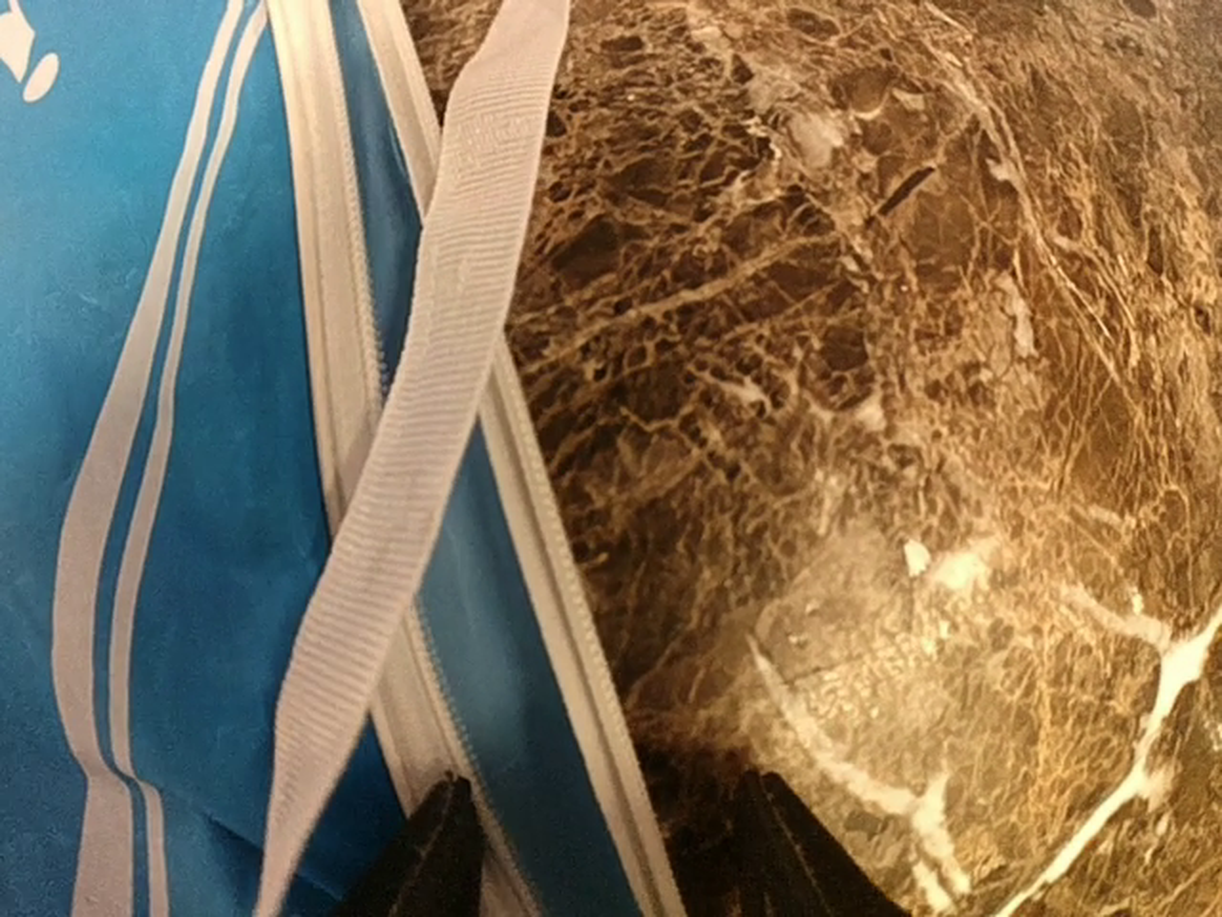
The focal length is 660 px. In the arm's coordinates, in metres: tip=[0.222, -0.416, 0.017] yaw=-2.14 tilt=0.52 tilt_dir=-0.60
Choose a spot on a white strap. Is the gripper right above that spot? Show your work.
White strap: at (472, 237)
Where the gripper would land: (610, 808)
Gap right in the picture: about -0.020 m
Gap up in the picture: about 0.088 m
Picture right, in the arm's axes = (cos(yaw), sin(yaw)) = (cos(-2.14), sin(-2.14)) = (-0.539, -0.842)
Picture up, in the arm's axes = (-sin(yaw), cos(yaw)) = (0.842, -0.539)
Move = gap right * picture right + gap up * picture up = -0.020 * (-0.539, -0.842) + 0.088 * (0.842, -0.539) = (0.085, -0.031) m
Goal = tip + move = (0.222, -0.416) + (0.085, -0.031) = (0.307, -0.447) m
Distance to move = sqrt(0.085^2 + (-0.031)^2) = 0.090 m
Lined up (within 0.02 m)? 0.090 >= 0.02, so no
